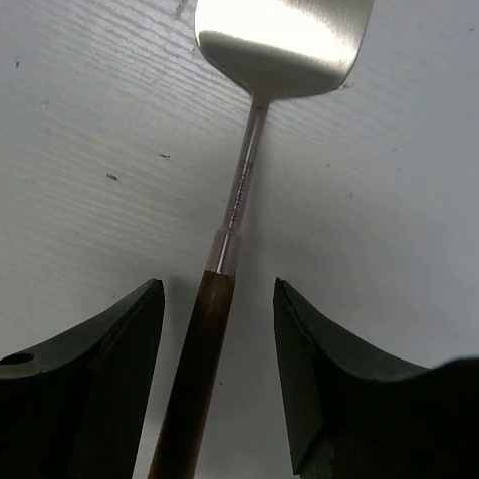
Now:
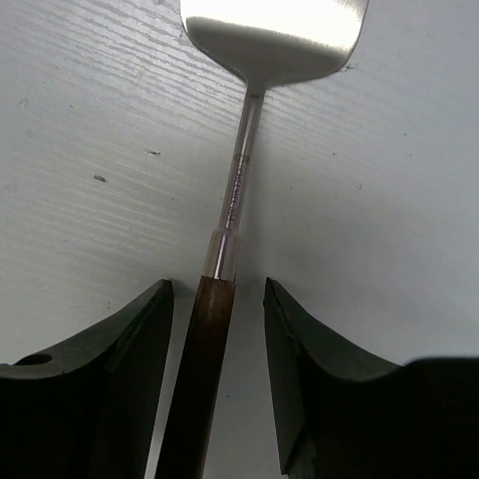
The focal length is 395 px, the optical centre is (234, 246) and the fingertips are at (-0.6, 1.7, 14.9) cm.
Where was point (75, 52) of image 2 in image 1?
[95, 60]
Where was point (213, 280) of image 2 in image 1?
[215, 275]
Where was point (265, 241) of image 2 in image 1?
[264, 242]
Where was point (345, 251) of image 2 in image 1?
[337, 255]
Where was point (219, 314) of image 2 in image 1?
[219, 307]
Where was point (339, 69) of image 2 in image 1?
[337, 88]
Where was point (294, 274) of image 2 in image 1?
[290, 274]
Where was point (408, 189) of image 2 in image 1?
[395, 200]
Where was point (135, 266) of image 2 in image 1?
[140, 259]
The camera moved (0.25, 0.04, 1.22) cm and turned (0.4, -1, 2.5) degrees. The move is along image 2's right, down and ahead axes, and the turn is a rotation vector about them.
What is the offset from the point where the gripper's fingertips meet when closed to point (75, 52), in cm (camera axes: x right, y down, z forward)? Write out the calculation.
In image 1: (95, 60)
Lens distortion: small
With the camera's turn undone = (95, 60) rotated by (-0.4, 1, -2.5) degrees = (95, 71)
Shift in x = 95 − 75 = 20 px
Pixels from centre = 95 − 234 = -139 px
Depth = (focal length × move right − pixels from centre × move ahead) ÷ shift = (395 × 0.25 − (-139) × 1.22) ÷ 20 = (98.75 − (-169.58)) ÷ 20 = 268.33 ÷ 20 = 13.4 cm
Right of the camera ≈ -5.5 cm
Down from the camera ≈ -6.7 cm
From the fingertips = (right, down, depth) − fingertips = (-5.5, -6.7, 13.4) − (-0.6, 1.7, 14.9) = (-4.9, -8.4, -1.5) cm
Between the fingers? no
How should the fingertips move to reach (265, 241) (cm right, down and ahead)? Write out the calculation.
In image 1: (264, 242)
Lens distortion: small
With the camera's turn undone = (264, 242) rotated by (-0.4, 1, -2.5) degrees = (271, 243)
Shift in x = 271 − 265 = 6 px, too small to triangulate
Depth by eye ≈ 14.7 cm
Right of the camera = (x − centre x) × depth ÷ focal length = (265 − 234) × 14.7 ÷ 395 = 1.2 cm
Down from the camera = (y − centre y) × depth ÷ focal length = (241 − 246) × 14.7 ÷ 395 = -0.2 cm
From the fingertips = (right, down, depth) − fingertips = (1.2, -0.2, 14.7) − (-0.6, 1.7, 14.9) = (1.8, -1.9, -0.2) cm
Between the fingers? maybe
